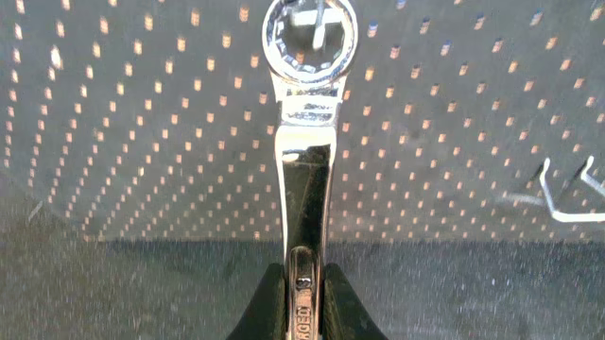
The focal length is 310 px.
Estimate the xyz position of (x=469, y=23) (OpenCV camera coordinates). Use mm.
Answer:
(86, -73, 150)

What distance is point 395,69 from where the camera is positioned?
171mm

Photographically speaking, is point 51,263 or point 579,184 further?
point 51,263

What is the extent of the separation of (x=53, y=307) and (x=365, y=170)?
0.345 metres

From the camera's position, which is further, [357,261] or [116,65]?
[357,261]

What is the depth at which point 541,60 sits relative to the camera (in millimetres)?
161

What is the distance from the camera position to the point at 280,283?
0.291ft

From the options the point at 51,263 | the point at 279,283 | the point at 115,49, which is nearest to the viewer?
the point at 279,283

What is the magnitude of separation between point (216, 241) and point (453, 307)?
24.1 centimetres

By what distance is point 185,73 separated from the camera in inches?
7.11

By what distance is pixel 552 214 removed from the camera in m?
0.262

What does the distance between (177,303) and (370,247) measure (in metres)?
0.201

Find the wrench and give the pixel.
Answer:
[304, 179]

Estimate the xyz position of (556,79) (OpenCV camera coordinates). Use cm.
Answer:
(14.5, -5.1, 16.9)

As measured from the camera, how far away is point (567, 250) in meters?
0.288

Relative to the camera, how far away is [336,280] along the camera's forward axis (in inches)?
3.10

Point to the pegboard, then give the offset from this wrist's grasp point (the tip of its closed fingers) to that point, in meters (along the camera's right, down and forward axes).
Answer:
(141,142), offset (-0.115, -0.057, 0.130)

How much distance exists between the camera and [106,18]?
159 mm
